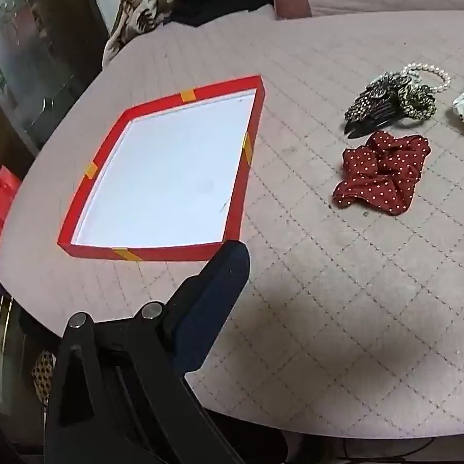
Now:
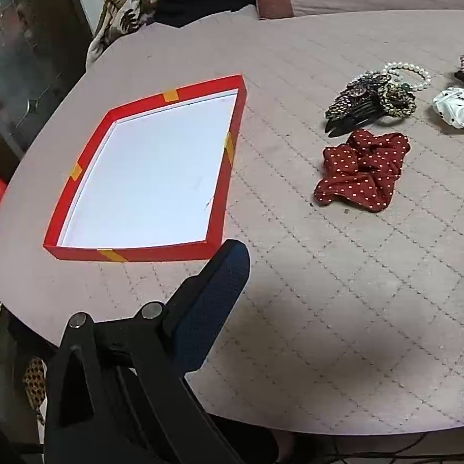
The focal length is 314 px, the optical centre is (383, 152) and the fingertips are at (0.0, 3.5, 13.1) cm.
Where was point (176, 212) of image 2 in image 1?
[192, 212]
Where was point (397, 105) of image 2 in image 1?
[417, 107]
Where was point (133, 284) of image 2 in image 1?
[146, 284]
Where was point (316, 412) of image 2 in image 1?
[327, 415]
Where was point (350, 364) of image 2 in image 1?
[365, 369]
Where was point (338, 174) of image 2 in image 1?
[357, 176]
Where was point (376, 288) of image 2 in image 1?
[394, 292]
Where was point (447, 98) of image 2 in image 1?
out of view
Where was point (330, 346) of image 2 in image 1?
[345, 350]
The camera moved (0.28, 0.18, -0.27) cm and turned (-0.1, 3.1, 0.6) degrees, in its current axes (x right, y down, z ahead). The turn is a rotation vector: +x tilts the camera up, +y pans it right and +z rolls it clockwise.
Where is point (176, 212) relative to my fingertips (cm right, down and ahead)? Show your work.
Same point in image 1: (192, 212)
Lens distortion: too large to triangulate
Estimated depth ≈ 26.3 cm
Right of the camera ≈ -21.1 cm
Down from the camera ≈ 6.1 cm
Offset = (right, down, depth) − fingertips = (-21.1, 6.1, 26.3) − (0.0, 3.5, 13.1) = (-21.1, 2.6, 13.2) cm
Between the fingers? no
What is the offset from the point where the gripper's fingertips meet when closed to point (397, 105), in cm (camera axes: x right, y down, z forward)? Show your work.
Same point in image 1: (417, 107)
Lens distortion: small
Without the rotation = (417, 107) rotated by (0.1, -3.1, -0.6) degrees = (399, 106)
Parallax in x = 399 − 397 = 2 px, too small to triangulate
Estimated depth ≈ 35.8 cm
Right of the camera = (x − centre x) × depth ÷ focal length = (397 − 383) × 35.8 ÷ 314 = 1.6 cm
Down from the camera = (y − centre y) × depth ÷ focal length = (105 − 152) × 35.8 ÷ 314 = -5.4 cm
Offset = (right, down, depth) − fingertips = (1.6, -5.4, 35.8) − (0.0, 3.5, 13.1) = (1.6, -8.9, 22.7) cm
Between the fingers? no
